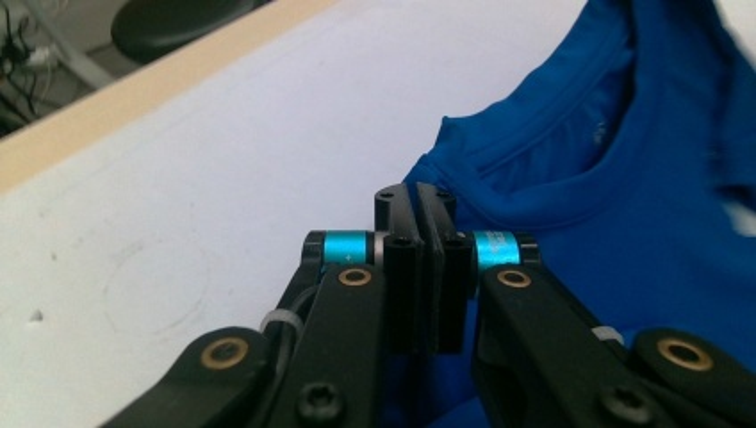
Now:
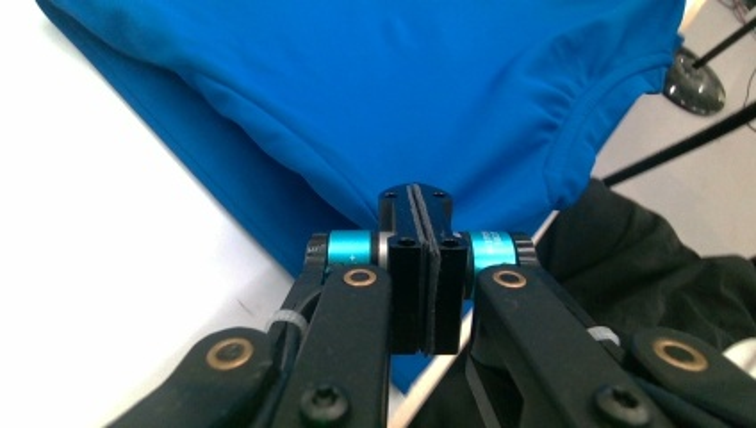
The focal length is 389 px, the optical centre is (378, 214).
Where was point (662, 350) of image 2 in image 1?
on the gripper
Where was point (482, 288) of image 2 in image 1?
on the gripper
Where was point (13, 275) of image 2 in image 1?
out of view
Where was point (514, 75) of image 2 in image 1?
out of view
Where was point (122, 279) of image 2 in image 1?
out of view
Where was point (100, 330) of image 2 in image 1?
out of view
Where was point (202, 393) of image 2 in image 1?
on the gripper
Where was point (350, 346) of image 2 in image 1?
on the gripper
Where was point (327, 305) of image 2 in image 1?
on the gripper
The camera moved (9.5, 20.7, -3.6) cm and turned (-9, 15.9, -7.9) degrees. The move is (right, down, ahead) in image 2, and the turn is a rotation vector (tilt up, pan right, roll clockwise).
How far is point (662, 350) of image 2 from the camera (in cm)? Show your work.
Same point in image 1: it moves with the camera, so can't triangulate
Depth by eye: about 5.8 cm
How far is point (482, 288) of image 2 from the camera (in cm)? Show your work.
Same point in image 1: it moves with the camera, so can't triangulate
Depth by eye: about 7.4 cm
